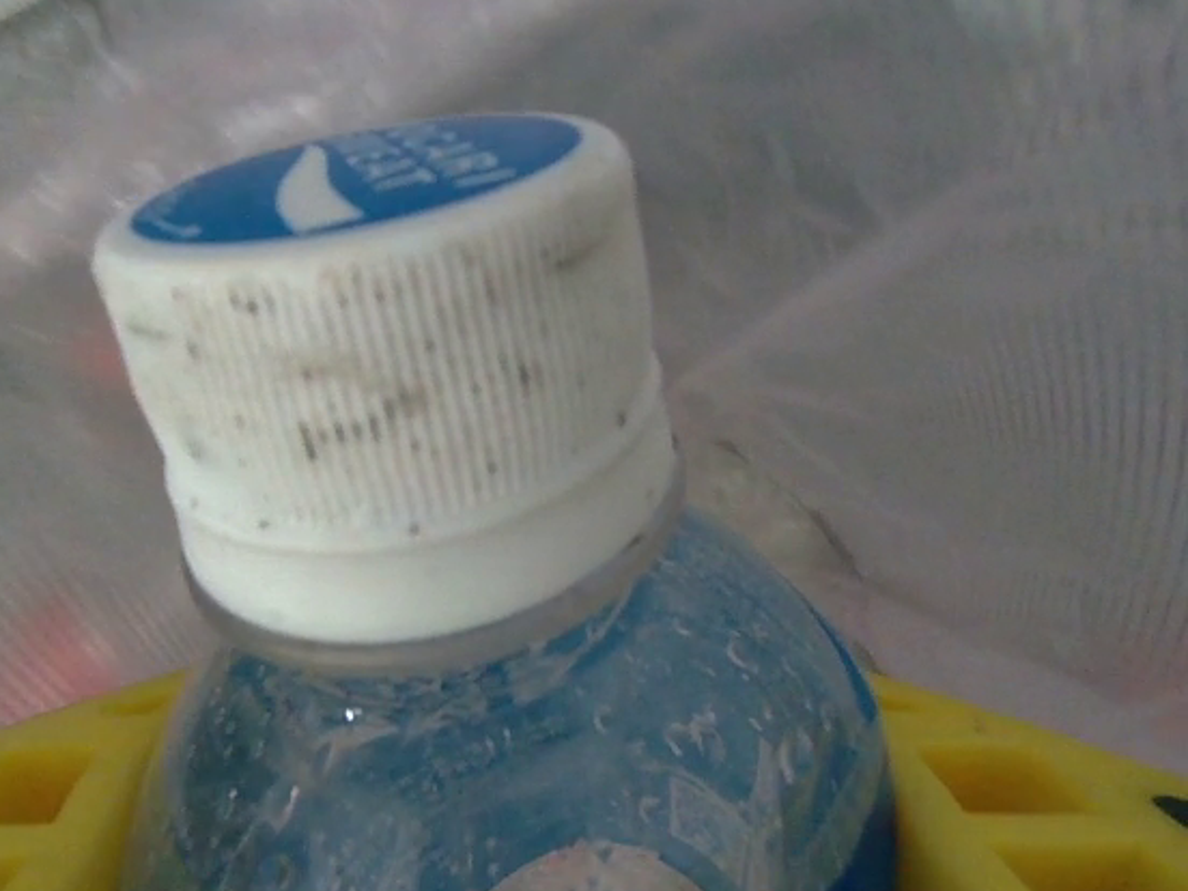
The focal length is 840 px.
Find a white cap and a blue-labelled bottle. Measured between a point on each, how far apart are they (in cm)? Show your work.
White cap: pixel (386, 330), depth ≈ 5.1 cm
Blue-labelled bottle: pixel (506, 681), depth ≈ 6.0 cm
Difference in the image plane ≈ 2.6 cm
Depth difference = 6.0 - 5.1 = 0.9 cm
Distance = √(difference in the image plane² + depth difference²) = √(2.6² + 0.9²) = 2.8 cm
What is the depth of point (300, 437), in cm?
5.3
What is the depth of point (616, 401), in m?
0.060
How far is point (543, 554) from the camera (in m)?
0.058
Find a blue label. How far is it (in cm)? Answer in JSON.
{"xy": [377, 175], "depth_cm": 6.0}
